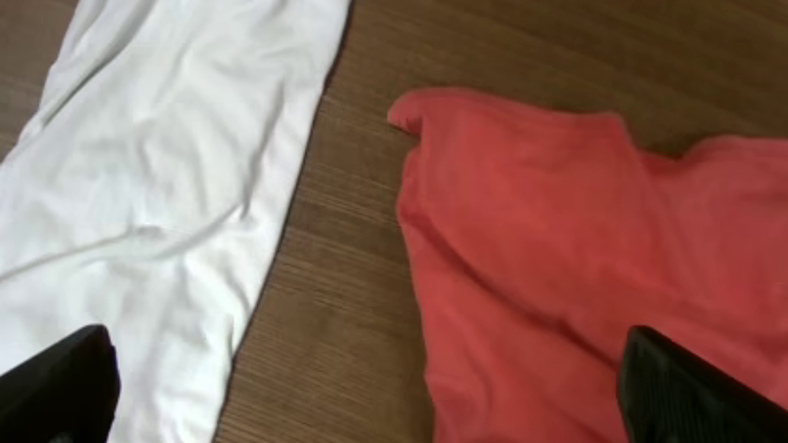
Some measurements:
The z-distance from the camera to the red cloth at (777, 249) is 12.9 inches.
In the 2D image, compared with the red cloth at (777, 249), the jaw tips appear lower.
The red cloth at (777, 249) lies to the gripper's right.
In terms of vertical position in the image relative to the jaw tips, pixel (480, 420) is further down.
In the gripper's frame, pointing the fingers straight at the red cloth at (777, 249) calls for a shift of 8.7 inches right and 4.9 inches down.
